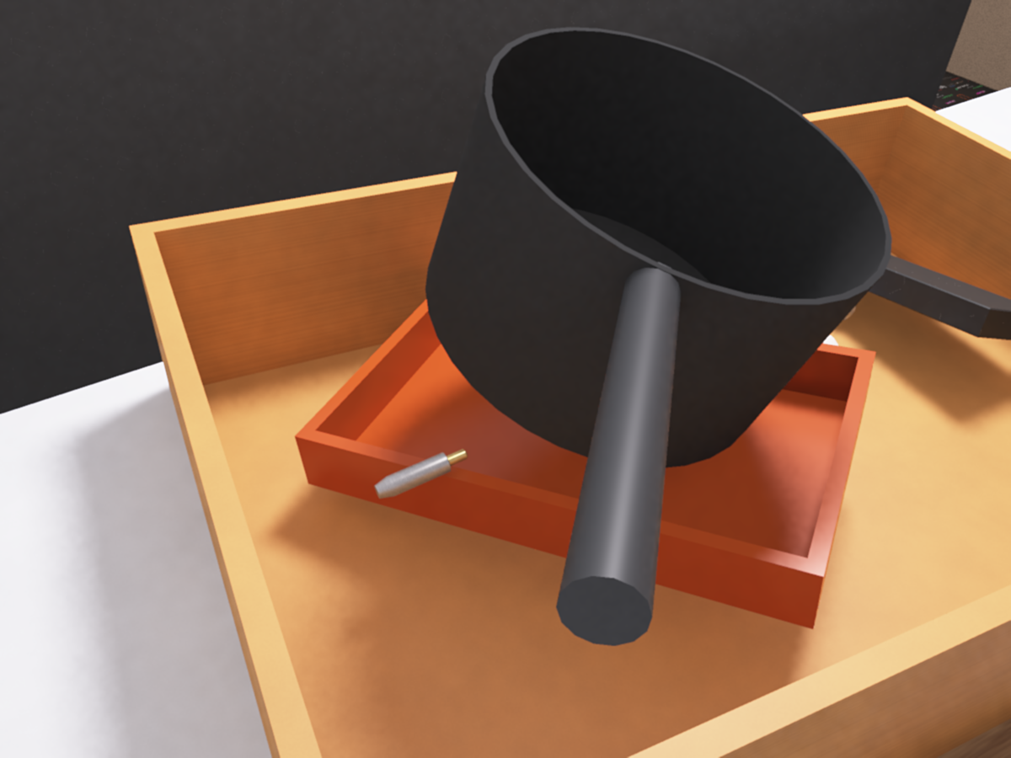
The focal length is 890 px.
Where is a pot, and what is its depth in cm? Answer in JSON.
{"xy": [563, 280], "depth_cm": 35.9}
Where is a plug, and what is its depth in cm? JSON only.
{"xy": [418, 473], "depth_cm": 43.5}
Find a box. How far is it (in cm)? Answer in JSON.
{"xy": [945, 300], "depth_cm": 59.3}
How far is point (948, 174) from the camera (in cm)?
69.4
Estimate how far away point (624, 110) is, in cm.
49.9
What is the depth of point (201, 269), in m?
0.535
